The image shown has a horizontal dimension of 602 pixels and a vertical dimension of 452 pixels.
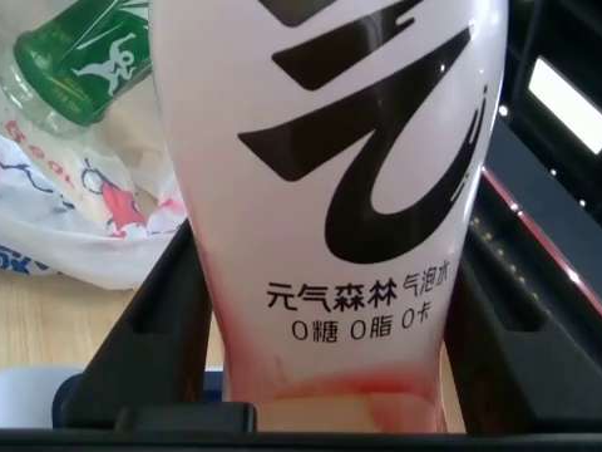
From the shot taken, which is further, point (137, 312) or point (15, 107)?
point (15, 107)

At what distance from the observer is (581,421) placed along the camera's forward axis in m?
0.063

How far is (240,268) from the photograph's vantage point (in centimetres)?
7.4

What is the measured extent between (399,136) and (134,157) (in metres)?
0.355

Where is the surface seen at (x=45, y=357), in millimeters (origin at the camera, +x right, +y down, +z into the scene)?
(-114, 59, 180)

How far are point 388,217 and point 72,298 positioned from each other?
0.206 metres

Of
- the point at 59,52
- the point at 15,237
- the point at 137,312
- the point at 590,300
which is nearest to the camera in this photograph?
the point at 137,312

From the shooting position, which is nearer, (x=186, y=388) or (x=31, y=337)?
(x=186, y=388)

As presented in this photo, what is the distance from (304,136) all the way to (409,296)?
0.037m

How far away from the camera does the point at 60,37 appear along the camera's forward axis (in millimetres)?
262

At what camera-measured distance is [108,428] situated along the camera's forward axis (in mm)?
64

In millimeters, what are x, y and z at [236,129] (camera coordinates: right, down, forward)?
(-10, -14, 61)

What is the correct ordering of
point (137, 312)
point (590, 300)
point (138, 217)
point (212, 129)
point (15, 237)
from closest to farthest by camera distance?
1. point (212, 129)
2. point (137, 312)
3. point (15, 237)
4. point (138, 217)
5. point (590, 300)

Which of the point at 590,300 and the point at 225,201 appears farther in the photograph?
the point at 590,300

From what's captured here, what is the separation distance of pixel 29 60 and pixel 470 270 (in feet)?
0.980

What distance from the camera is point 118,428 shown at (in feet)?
0.200

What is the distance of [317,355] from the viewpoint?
0.265 ft

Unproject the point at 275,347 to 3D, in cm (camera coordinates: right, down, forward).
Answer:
(-0.5, 2.4, 8.1)

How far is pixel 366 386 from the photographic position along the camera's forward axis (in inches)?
3.37

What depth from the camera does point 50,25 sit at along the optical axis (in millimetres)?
266

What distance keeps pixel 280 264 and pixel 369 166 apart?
0.023 m

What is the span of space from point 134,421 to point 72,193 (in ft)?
0.823

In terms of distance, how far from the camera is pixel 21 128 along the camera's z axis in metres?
0.262
